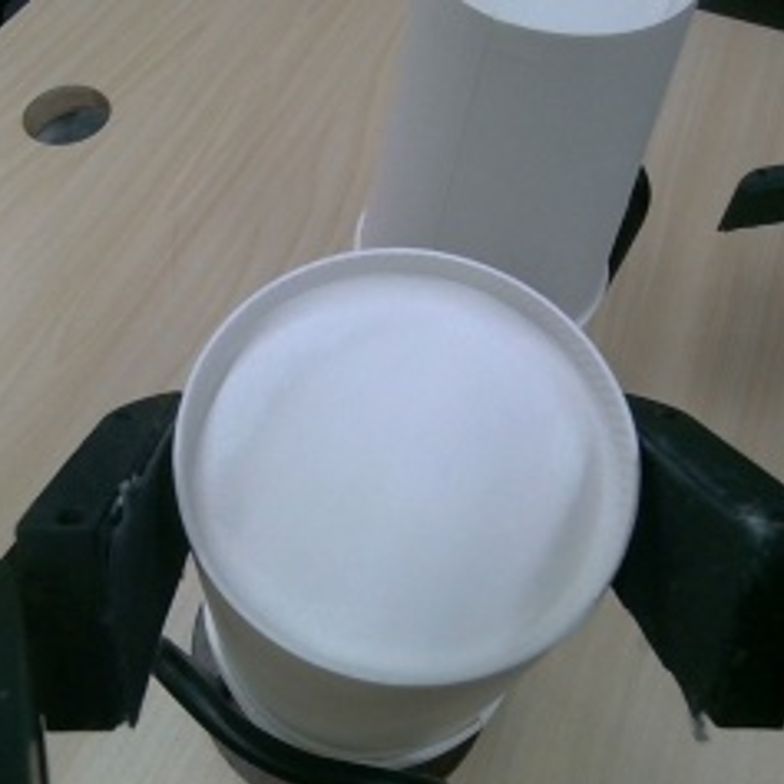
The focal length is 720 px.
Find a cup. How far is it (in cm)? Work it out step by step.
Position in the image: (405, 438)
Endpoints: (192, 550), (635, 454)
Size in the image = sqrt((635 - 192)^2 + (550 - 454)^2) = 453 px
Actual size ≈ 5.2 cm
Distance = focal length * actual size / size in the image = 720 * 5.2 / 453 = 8.3 cm
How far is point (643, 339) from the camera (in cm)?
32.8
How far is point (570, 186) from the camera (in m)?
0.152
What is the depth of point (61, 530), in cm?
6.8
